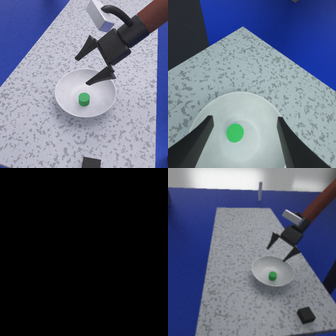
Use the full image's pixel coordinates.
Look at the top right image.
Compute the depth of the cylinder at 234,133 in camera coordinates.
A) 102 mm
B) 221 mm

B) 221 mm

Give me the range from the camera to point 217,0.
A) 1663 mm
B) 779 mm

A) 1663 mm

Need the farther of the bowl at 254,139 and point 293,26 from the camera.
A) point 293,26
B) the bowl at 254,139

A) point 293,26

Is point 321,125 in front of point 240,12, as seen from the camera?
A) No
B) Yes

B) Yes

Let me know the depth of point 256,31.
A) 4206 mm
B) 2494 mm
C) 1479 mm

C) 1479 mm

